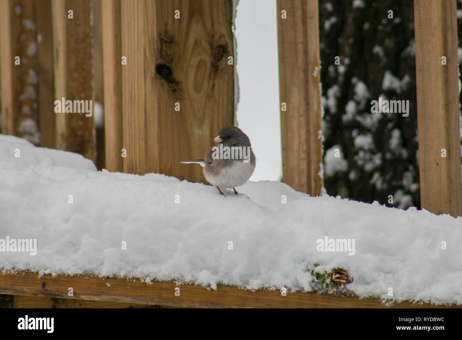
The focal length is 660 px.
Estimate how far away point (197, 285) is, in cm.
90.8
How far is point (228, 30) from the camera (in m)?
1.140
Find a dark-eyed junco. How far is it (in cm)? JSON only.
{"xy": [228, 159], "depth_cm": 108.5}
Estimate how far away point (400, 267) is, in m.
0.900
